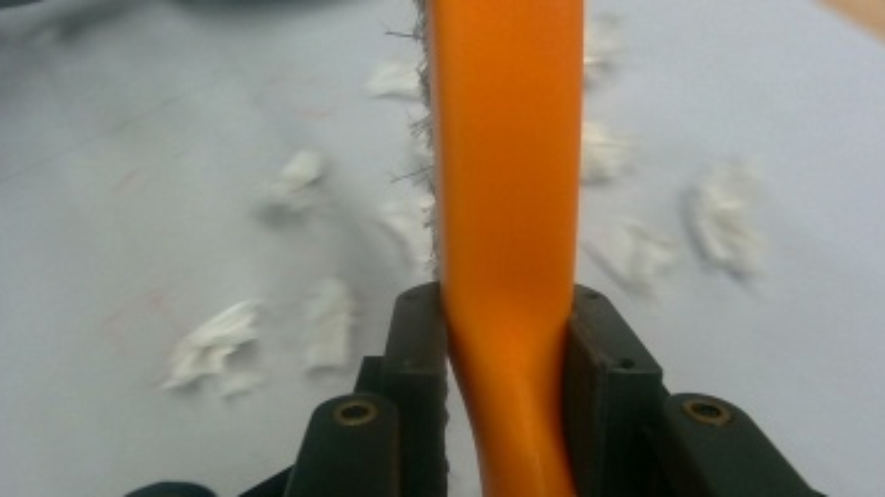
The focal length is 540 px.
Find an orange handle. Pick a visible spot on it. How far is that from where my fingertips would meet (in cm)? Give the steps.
Where the fingertips would meet: at (491, 337), depth ≈ 11.2 cm
Orange handle: at (503, 43), depth ≈ 8.0 cm
Forward = object depth - fingertip depth = 8.0 - 11.2 = -3.2 cm
Right of the fingertips ≈ -0.1 cm
Down from the fingertips ≈ -4.6 cm
Distance = √(forward² + right² + down²) = √((-3.2)² + (-0.1)² + (-4.6)²) = 5.6 cm
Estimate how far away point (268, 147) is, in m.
0.28
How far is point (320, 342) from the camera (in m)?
0.23
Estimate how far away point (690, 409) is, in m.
0.07
